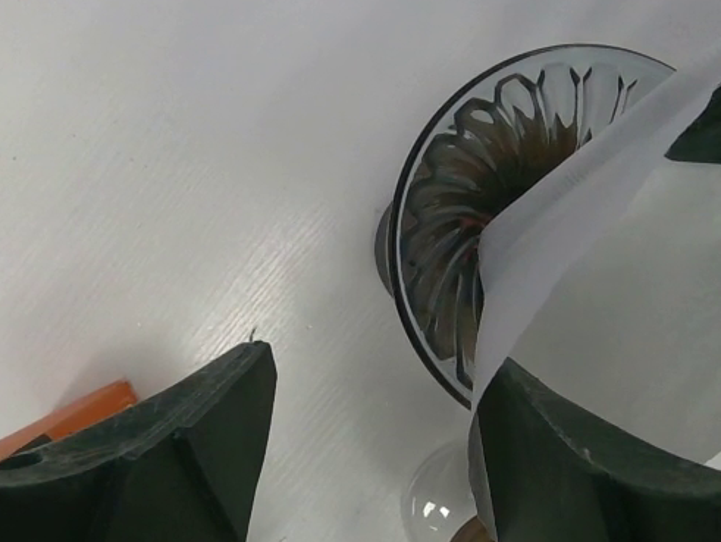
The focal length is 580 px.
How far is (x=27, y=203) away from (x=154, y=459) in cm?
31.6

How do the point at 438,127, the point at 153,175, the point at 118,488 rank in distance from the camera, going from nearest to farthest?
the point at 118,488 → the point at 438,127 → the point at 153,175

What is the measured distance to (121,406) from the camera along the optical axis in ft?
1.055

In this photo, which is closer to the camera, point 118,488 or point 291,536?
point 118,488

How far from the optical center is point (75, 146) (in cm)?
34.0

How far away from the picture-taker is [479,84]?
5.92 inches

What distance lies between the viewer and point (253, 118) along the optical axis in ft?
1.130

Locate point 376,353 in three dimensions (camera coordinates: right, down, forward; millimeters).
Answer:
(10, 50, 352)

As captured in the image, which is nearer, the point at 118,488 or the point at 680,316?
the point at 118,488

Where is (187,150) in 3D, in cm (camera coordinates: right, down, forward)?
(-10.1, -7.0, 34.3)

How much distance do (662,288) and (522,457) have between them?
0.091m

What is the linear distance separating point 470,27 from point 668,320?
252 millimetres

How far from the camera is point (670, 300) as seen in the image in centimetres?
15.5

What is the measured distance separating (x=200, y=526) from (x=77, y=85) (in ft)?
1.038

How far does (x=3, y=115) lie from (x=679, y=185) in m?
0.351

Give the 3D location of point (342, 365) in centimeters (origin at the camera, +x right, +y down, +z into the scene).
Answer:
(-1.0, 5.7, 35.1)

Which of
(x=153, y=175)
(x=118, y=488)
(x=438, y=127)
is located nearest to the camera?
(x=118, y=488)

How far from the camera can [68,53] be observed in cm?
33.9

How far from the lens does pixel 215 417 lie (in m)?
0.102

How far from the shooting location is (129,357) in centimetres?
34.6

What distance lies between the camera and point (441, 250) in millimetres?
171

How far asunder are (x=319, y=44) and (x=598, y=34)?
0.566 feet
